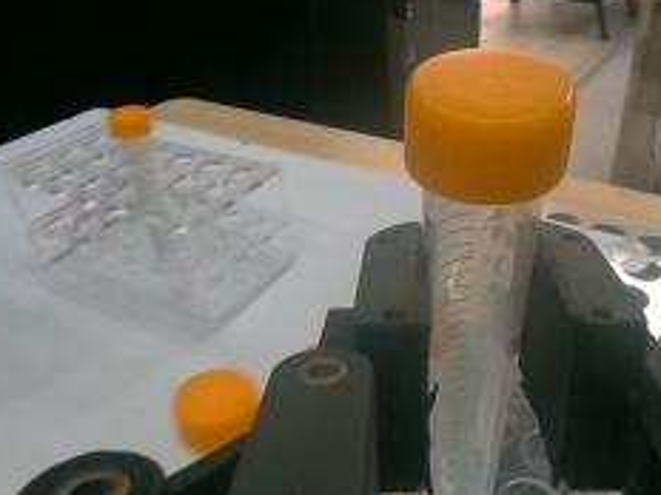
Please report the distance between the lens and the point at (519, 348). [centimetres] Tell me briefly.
The distance from the camera to the point at (519, 348) is 9.4 centimeters.

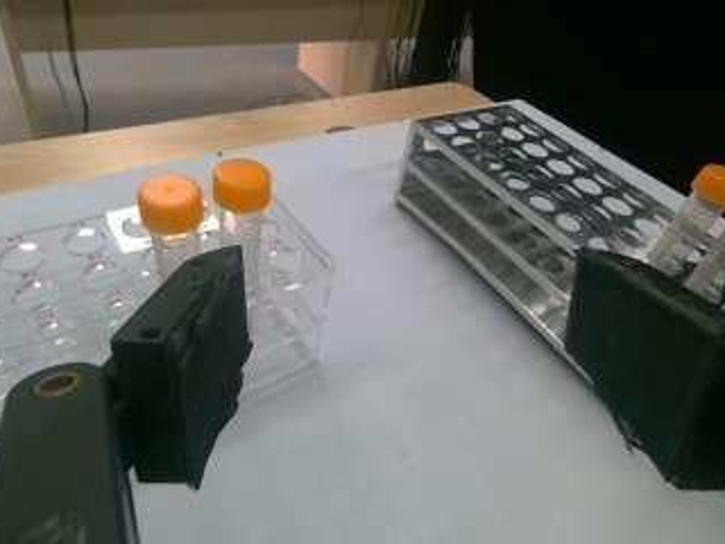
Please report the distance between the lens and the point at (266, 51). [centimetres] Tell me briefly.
The distance from the camera to the point at (266, 51) is 238.9 centimeters.

